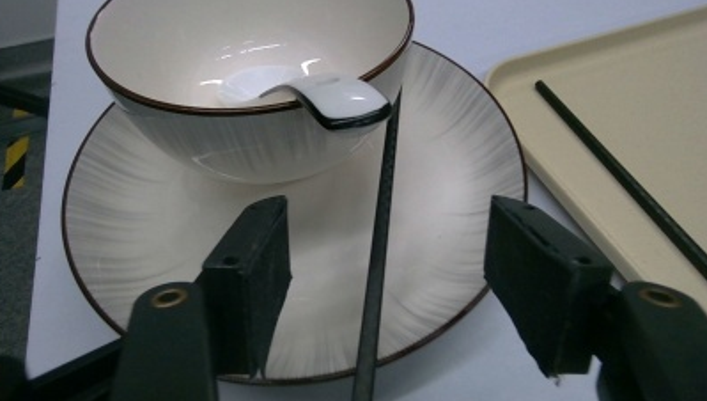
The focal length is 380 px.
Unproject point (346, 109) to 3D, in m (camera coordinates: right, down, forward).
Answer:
(-0.002, -0.020, 0.086)

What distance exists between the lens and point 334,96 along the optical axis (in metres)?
0.090

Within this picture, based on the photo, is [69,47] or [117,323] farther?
[69,47]

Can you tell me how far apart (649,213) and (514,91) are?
0.092 m

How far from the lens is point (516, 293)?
0.085 meters

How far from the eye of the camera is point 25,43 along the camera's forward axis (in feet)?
3.546

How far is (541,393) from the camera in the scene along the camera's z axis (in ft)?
0.430

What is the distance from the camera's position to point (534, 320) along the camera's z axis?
0.259ft

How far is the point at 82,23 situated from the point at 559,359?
33.1 centimetres

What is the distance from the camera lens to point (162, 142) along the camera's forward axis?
0.125 meters

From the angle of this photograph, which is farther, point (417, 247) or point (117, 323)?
point (417, 247)

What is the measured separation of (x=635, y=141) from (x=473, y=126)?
0.300 ft

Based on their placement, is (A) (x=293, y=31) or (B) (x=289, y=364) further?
(A) (x=293, y=31)

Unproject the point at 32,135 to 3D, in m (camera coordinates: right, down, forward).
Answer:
(-0.903, -0.182, 1.056)

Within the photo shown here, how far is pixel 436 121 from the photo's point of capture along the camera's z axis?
19.1 centimetres

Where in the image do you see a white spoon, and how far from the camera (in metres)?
[328,91], 0.092 metres

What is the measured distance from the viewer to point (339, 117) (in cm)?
8.3

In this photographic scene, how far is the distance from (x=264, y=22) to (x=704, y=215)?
8.55 inches
